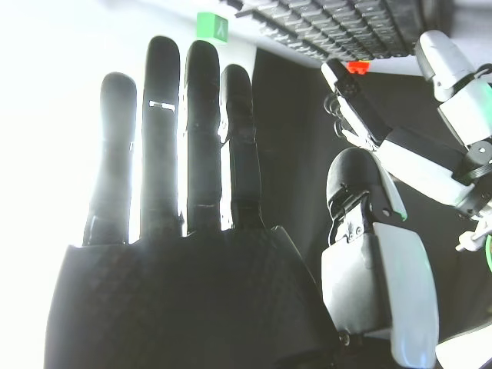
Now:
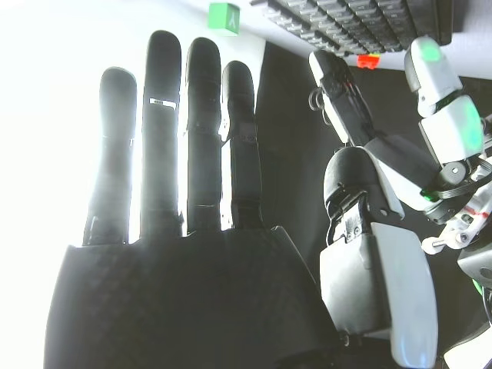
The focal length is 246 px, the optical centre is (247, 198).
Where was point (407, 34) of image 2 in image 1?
[395, 42]
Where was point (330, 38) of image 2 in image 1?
[319, 46]
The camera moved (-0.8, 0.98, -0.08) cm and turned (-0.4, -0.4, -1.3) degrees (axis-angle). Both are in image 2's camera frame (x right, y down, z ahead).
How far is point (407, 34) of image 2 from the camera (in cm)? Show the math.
Same point in image 1: (395, 42)
Lens distortion: too large to triangulate
Depth ≈ 23.1 cm
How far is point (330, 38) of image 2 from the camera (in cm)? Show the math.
Same point in image 1: (319, 46)
Lens distortion: too large to triangulate
Depth ≈ 26.2 cm
